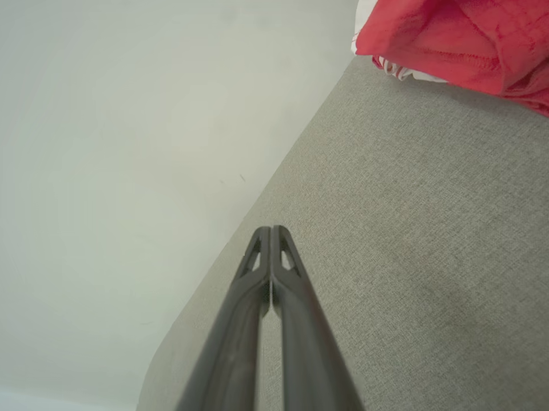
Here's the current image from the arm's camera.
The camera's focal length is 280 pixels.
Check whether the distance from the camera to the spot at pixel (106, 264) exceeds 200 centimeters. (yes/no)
No.
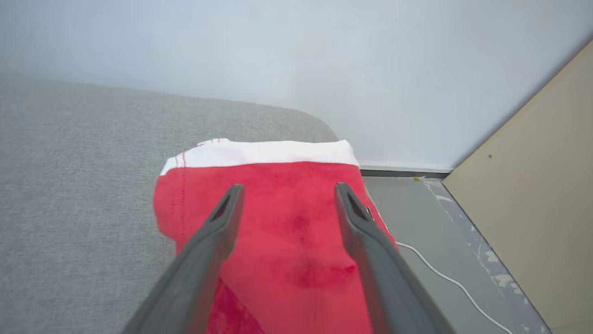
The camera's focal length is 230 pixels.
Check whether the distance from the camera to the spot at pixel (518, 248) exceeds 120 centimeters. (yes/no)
No.
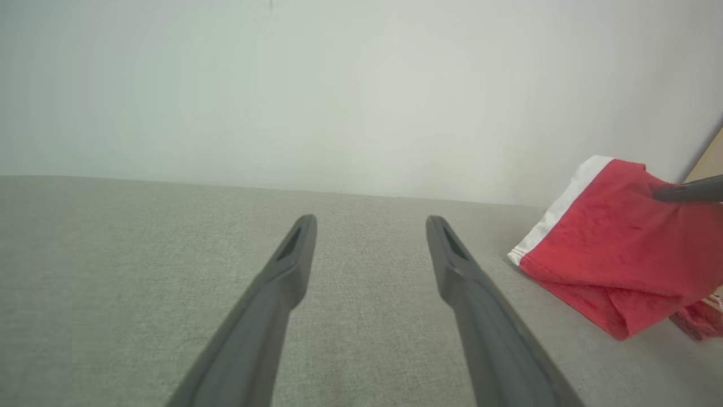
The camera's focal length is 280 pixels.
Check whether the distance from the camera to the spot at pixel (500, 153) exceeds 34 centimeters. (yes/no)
Yes.
